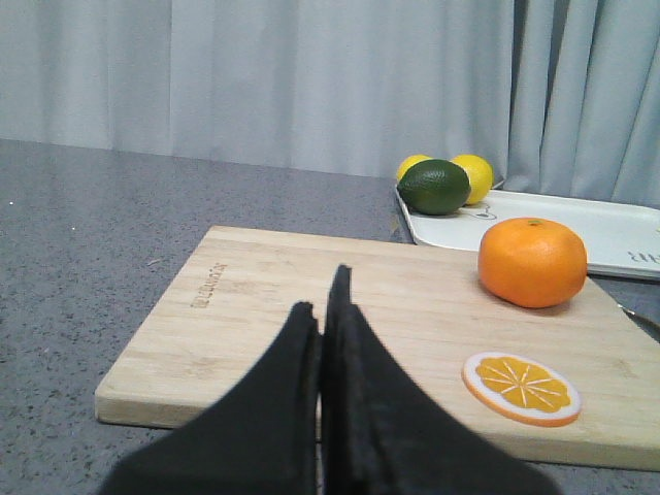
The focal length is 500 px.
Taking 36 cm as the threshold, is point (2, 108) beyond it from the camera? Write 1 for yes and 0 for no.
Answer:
1
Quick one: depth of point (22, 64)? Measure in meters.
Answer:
about 0.735 m
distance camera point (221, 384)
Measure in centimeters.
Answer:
about 24.6 cm
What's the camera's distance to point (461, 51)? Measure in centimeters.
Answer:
about 74.5 cm
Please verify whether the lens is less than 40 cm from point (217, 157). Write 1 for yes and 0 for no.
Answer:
0
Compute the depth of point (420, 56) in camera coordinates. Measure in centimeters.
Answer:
about 73.9 cm
